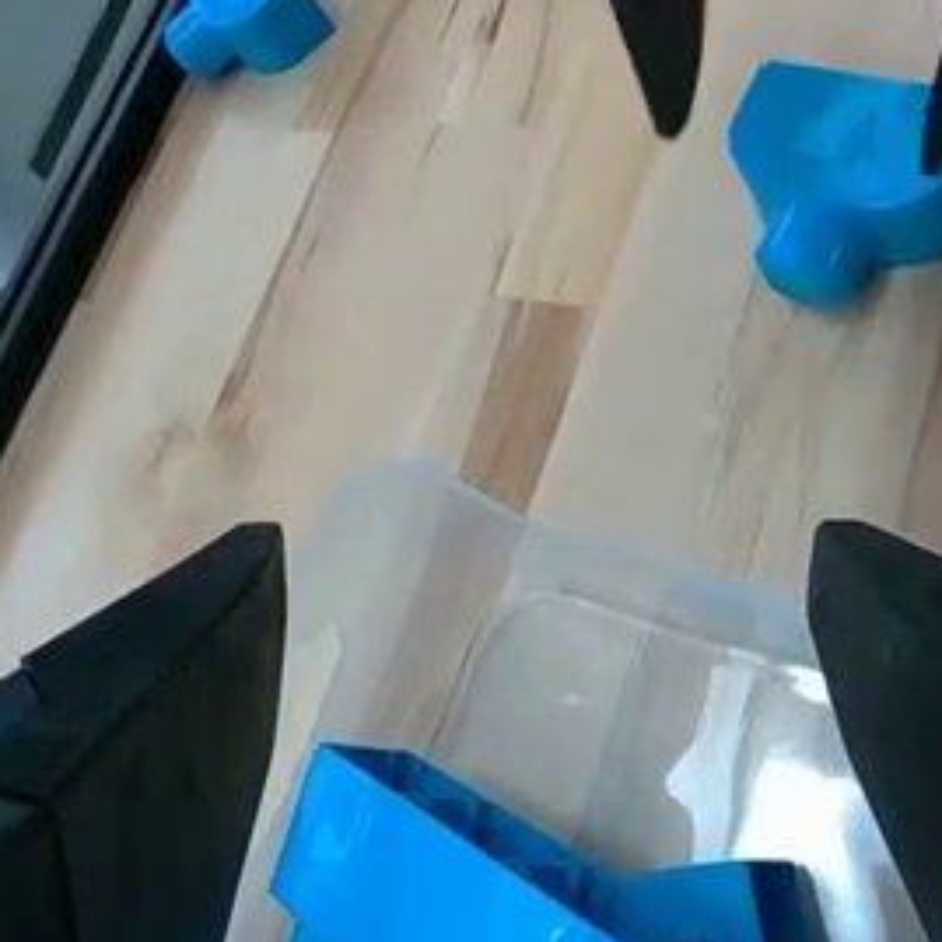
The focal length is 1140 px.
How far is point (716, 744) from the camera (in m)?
0.278
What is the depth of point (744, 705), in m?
0.279
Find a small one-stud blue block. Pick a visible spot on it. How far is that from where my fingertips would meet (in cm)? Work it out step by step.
Where the fingertips would meet: pixel (546, 579), depth ≈ 11.0 cm
Small one-stud blue block: pixel (824, 138), depth ≈ 29.5 cm
Forward = object depth − fingertip depth = 29.5 − 11.0 = 18.5 cm
Right of the fingertips ≈ 9.0 cm
Down from the fingertips ≈ -8.2 cm
Total distance = √(forward² + right² + down²) = √(18.5² + 9.0² + (-8.2)²) = 22.1 cm
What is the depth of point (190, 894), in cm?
8.0
